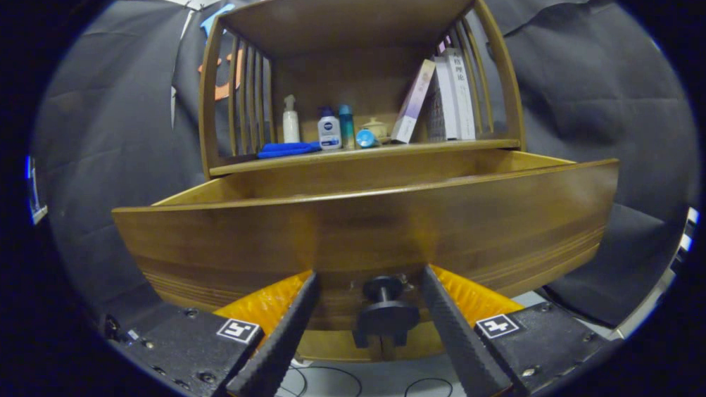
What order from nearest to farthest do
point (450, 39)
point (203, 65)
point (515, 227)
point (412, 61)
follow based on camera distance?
point (515, 227), point (203, 65), point (450, 39), point (412, 61)

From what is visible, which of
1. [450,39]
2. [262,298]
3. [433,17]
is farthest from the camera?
[450,39]

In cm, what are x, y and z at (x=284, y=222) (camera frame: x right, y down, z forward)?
(-4.3, 1.8, 13.5)

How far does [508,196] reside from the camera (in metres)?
0.129

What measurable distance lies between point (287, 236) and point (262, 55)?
0.670 metres

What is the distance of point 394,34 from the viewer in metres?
0.467

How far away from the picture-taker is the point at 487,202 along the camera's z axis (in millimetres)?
130

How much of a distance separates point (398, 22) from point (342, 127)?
1.275 feet

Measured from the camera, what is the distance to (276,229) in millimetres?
137

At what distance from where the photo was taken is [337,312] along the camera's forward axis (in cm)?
15.9

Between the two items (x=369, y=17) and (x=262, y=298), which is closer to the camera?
(x=262, y=298)

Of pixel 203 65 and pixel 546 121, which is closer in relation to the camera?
pixel 203 65

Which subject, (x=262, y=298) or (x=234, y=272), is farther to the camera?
(x=234, y=272)

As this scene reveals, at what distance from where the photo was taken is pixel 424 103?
1.969 feet

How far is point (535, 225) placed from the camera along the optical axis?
13.6 centimetres

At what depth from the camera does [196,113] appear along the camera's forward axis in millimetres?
908

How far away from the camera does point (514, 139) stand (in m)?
0.299

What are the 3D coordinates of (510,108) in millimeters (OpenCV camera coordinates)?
(275, -177, 293)

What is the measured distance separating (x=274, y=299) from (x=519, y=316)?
0.118m

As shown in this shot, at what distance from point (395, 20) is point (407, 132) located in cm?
35.9

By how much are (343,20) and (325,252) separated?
592 mm

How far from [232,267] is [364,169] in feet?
0.941

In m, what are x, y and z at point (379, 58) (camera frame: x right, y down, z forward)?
(0.074, -0.494, 0.571)
